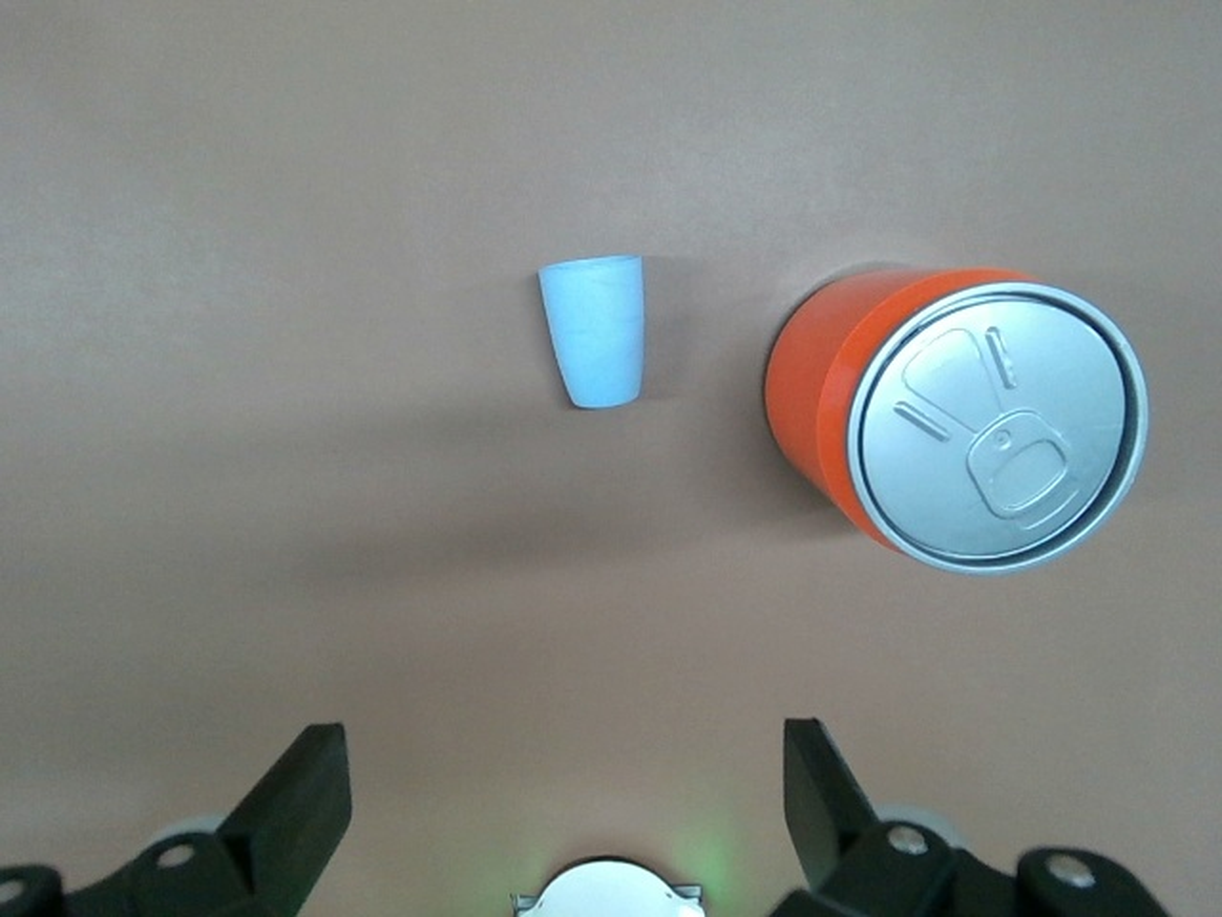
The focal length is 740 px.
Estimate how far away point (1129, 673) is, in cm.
65.6
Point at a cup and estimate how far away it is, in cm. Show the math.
Pixel: (592, 295)
Edges: (589, 258), (608, 406)
Span in the image = sqrt((608 - 589)**2 + (406 - 258)**2) = 149 px
Actual span ~ 11.0 cm
Depth = focal length * actual span / span in the image = 740 * 11.0 / 149 = 54.6 cm
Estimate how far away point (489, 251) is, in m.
0.576
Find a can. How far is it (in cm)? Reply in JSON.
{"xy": [965, 405], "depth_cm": 40.2}
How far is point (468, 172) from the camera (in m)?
0.561
